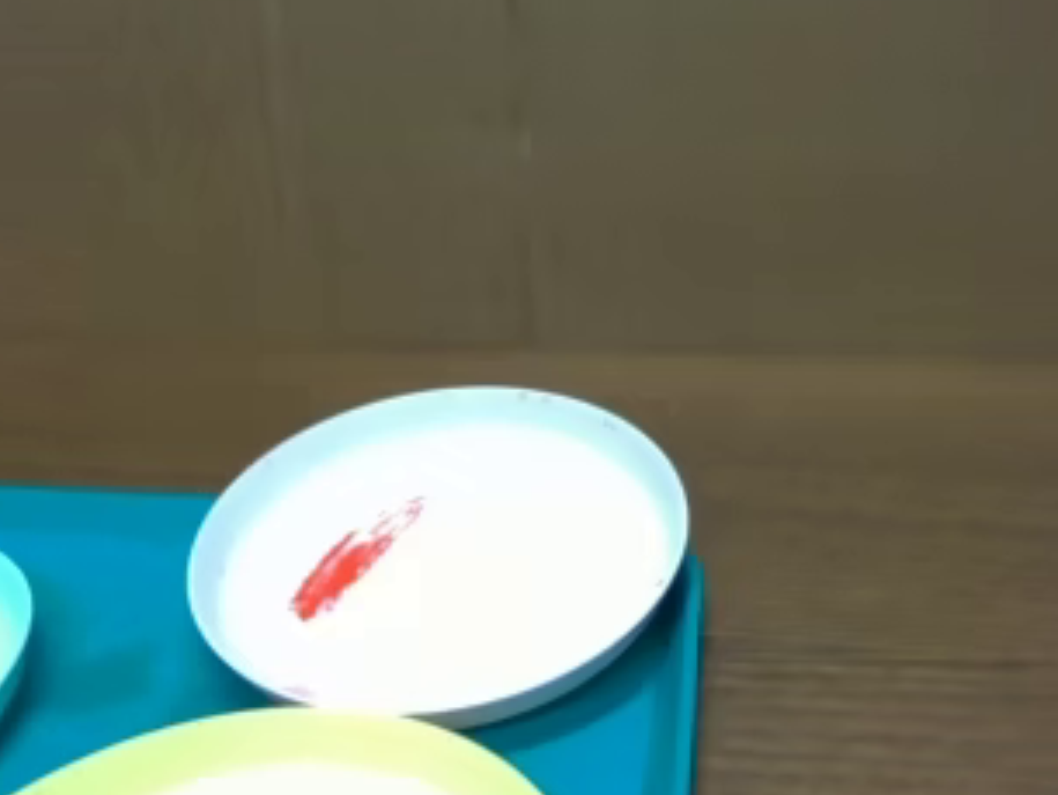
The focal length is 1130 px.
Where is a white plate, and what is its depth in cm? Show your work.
Pixel: (442, 546)
Opposite edges: (192, 557), (681, 557)
Apparent span = 681 - 192 = 489 px
Physical span ~ 18.1 cm
Depth = focal length * physical span / apparent span = 1130 * 18.1 / 489 = 41.8 cm
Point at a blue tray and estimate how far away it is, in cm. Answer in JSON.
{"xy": [126, 678], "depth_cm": 40.2}
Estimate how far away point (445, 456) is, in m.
0.486
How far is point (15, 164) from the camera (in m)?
0.703
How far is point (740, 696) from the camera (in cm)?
37.4
